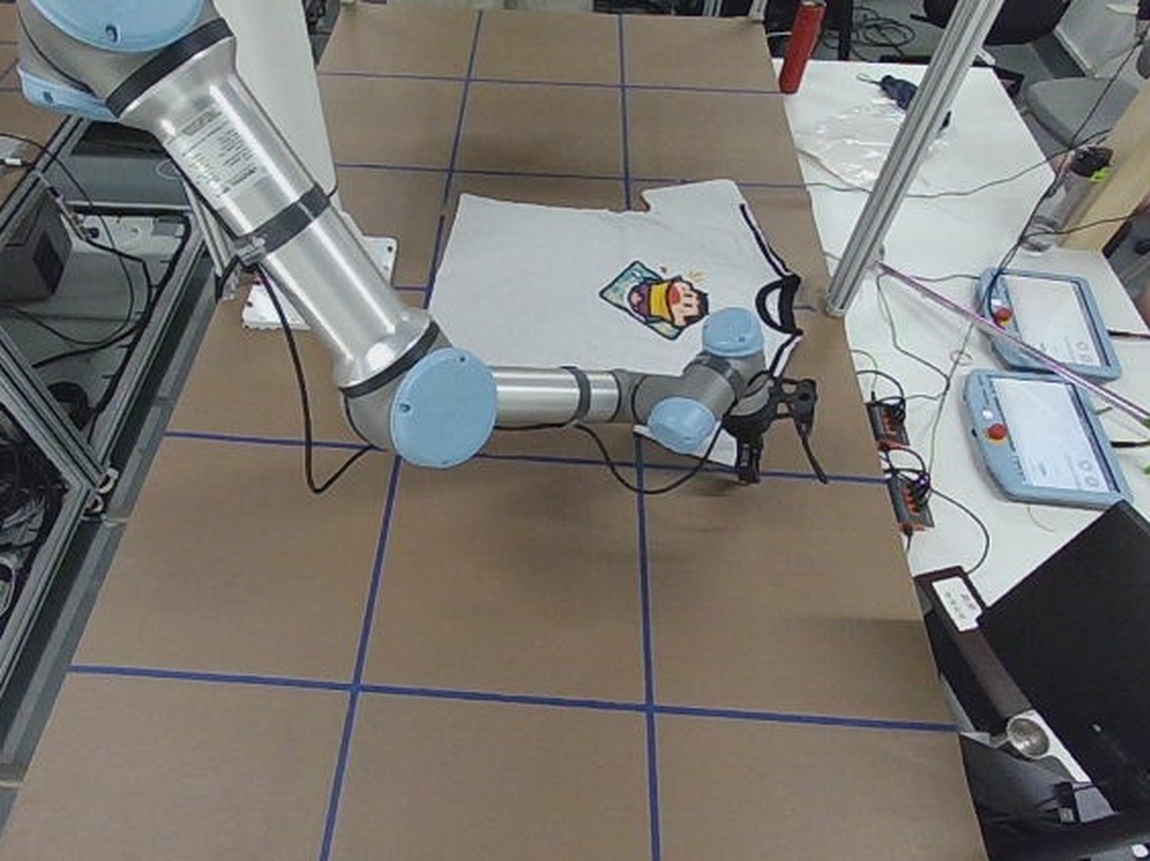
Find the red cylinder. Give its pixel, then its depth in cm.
(807, 31), 197.9 cm
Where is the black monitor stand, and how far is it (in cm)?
(1045, 825), 97.8 cm
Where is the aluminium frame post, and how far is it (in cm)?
(965, 31), 101.1 cm
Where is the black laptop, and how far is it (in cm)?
(1071, 640), 87.8 cm
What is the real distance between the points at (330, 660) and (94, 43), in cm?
75.8
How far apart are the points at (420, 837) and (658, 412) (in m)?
0.603
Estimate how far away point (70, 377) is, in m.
2.315
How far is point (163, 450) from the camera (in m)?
1.241
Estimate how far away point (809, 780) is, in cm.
95.3
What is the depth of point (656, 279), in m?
1.495
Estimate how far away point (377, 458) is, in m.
1.242
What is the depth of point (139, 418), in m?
2.360
